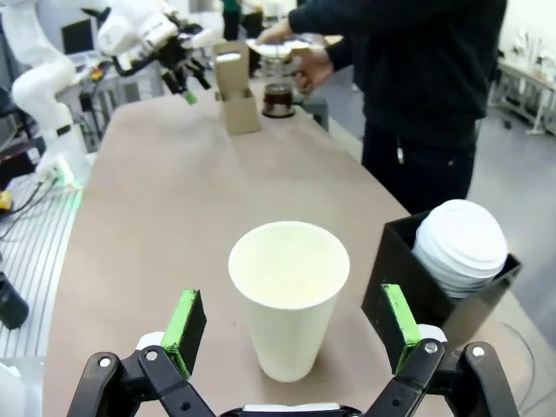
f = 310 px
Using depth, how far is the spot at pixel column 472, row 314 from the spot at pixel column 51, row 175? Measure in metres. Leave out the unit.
1.098

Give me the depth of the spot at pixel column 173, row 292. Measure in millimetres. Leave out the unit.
402

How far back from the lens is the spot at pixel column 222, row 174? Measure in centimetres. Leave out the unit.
63.6

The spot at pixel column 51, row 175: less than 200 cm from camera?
yep

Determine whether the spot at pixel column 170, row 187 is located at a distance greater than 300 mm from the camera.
yep

